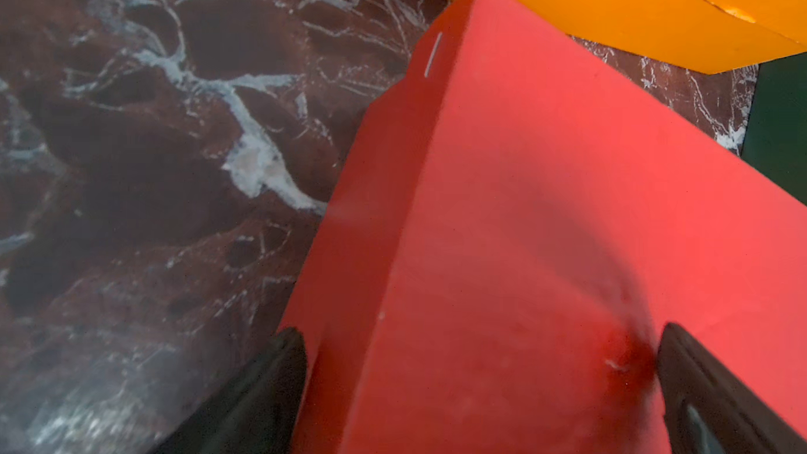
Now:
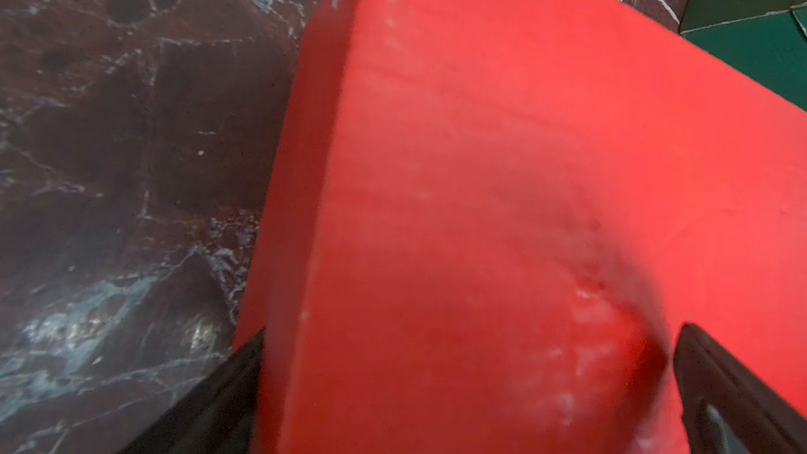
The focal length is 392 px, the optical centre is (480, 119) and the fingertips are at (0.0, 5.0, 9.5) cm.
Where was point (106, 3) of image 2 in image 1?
[226, 251]
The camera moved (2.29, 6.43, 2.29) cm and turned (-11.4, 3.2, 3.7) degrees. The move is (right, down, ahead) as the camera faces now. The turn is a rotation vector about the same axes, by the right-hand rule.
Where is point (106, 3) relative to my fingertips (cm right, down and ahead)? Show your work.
Same point in image 1: (226, 251)
Lens distortion: small, but non-square pixels can throw off triangulation
Estimated depth ≈ 14.0 cm
Right of the camera ≈ -13.4 cm
Down from the camera ≈ -3.9 cm
Offset = (right, down, depth) − fingertips = (-13.4, -3.9, 14.0) − (0.0, 5.0, 9.5) = (-13.4, -8.9, 4.5) cm
Would closing now pinch that exact spot? no
